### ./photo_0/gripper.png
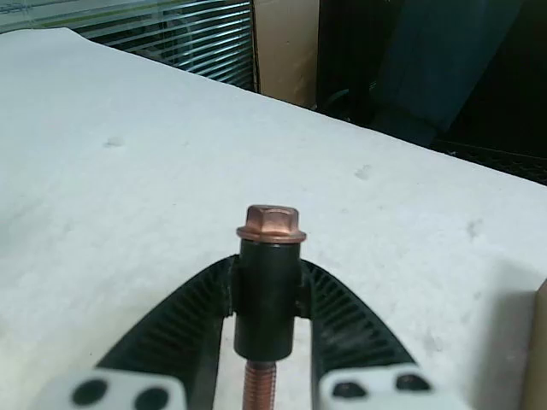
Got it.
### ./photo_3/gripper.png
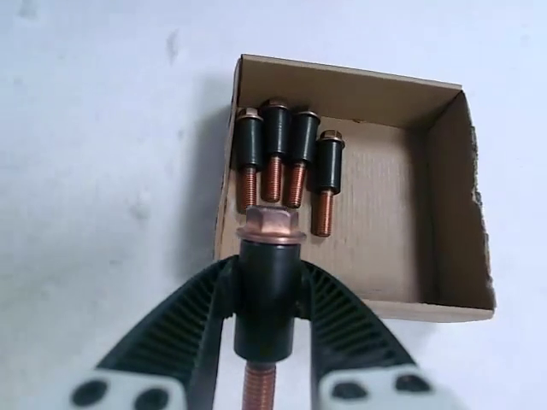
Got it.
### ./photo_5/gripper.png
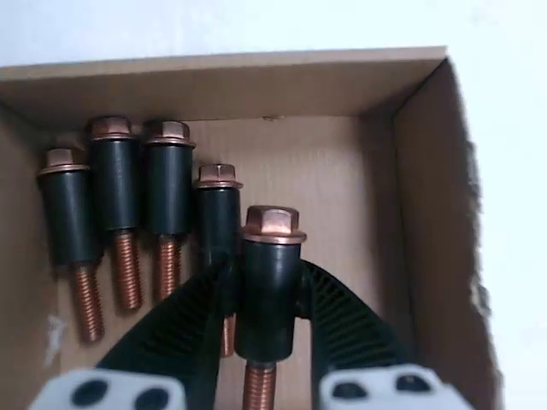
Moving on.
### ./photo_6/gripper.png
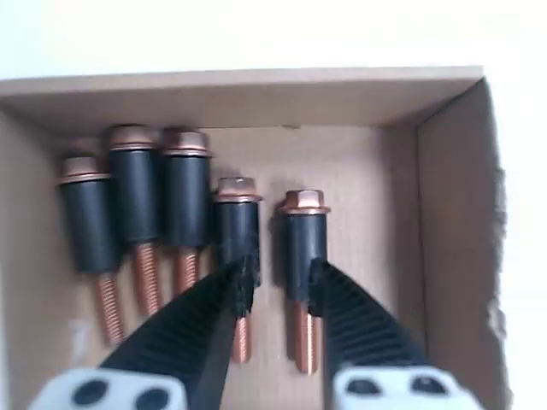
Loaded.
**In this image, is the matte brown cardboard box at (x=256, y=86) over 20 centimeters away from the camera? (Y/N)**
N

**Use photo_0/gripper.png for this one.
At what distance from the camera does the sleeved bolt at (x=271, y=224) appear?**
11.9 centimeters

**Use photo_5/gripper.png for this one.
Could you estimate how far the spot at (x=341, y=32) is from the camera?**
17.7 centimeters

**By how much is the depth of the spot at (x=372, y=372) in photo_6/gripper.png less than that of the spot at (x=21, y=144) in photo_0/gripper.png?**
28.9 centimeters

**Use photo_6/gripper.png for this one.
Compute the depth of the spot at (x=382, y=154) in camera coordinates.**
16.8 centimeters

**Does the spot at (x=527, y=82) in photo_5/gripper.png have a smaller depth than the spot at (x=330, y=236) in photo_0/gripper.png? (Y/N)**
Y

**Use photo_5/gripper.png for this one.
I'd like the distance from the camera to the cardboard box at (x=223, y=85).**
13.3 centimeters

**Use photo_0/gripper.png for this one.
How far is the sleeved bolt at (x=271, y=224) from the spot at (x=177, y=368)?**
5.0 centimeters

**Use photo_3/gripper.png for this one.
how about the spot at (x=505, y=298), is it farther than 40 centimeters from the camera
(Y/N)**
N

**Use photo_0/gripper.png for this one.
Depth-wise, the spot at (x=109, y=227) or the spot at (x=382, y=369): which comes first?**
The spot at (x=382, y=369)

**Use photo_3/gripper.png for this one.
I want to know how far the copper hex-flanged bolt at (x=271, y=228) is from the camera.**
11.8 centimeters

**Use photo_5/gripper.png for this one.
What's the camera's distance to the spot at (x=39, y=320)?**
14.7 centimeters

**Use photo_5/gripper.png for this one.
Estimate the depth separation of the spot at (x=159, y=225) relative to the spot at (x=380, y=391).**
7.2 centimeters

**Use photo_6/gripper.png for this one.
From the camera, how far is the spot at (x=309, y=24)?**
16.7 centimeters

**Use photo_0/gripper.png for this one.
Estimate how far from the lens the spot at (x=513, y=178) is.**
38.8 centimeters

